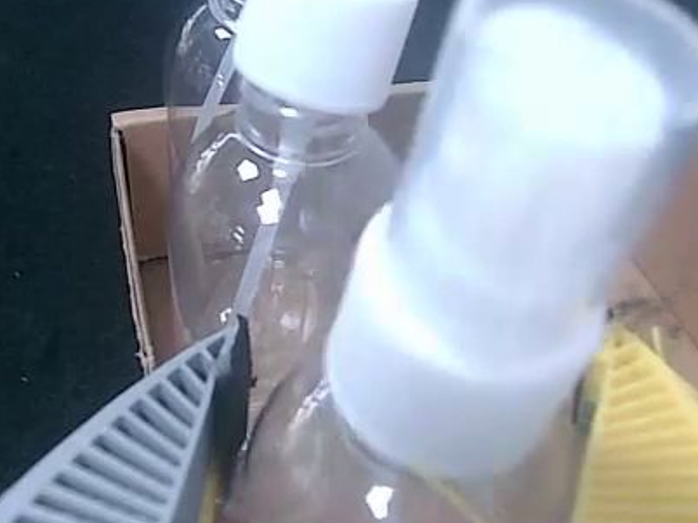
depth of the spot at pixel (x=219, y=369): 11.2 cm
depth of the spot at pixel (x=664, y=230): 23.9 cm
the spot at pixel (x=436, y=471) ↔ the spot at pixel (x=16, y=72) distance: 25.7 cm
